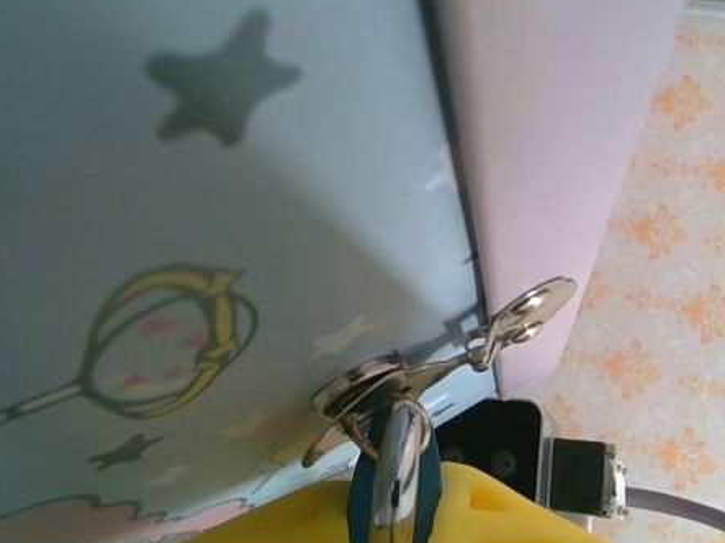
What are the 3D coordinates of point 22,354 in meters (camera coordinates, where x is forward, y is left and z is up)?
(0.047, 0.025, -0.006)

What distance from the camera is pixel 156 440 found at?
0.069m

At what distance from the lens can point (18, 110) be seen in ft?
0.109

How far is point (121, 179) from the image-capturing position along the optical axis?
3.9cm

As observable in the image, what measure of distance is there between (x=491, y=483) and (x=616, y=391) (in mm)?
592

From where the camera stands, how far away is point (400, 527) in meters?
0.069

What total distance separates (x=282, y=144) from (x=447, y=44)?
0.042 feet

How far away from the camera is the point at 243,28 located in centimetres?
3.5

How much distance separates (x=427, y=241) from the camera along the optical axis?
0.063 meters

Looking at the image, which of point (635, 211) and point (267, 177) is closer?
point (267, 177)

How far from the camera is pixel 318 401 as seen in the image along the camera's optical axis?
8.1cm

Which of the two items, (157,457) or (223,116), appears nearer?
(223,116)

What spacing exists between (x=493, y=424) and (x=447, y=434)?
1.6 centimetres

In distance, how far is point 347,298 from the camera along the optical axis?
0.064m

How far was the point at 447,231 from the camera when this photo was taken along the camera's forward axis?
6.3cm

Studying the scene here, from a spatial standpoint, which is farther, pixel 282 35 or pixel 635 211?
pixel 635 211

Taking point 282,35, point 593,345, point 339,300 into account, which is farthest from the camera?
point 593,345

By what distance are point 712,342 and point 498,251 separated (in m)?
0.632

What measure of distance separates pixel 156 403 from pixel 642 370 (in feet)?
2.079

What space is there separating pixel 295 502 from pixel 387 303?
0.031 meters

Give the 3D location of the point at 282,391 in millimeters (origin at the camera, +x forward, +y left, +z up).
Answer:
(75, 9, -14)

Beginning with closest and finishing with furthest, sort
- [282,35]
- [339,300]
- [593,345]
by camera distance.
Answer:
[282,35] → [339,300] → [593,345]

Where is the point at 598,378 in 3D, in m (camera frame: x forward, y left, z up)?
(0.626, -0.232, -0.106)
